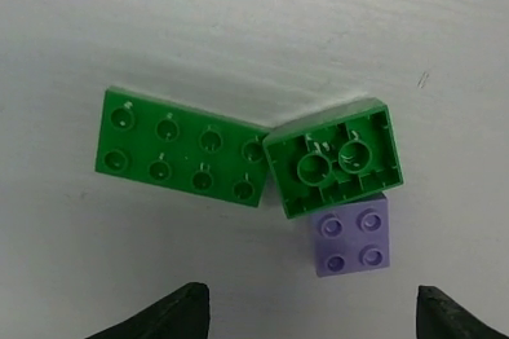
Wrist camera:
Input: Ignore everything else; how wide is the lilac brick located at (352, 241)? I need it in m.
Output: 0.030m
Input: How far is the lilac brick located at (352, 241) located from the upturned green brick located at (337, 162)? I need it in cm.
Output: 3.3cm
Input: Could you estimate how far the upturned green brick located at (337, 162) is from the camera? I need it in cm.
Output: 19.4cm
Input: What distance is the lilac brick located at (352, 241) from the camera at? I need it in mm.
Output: 207mm
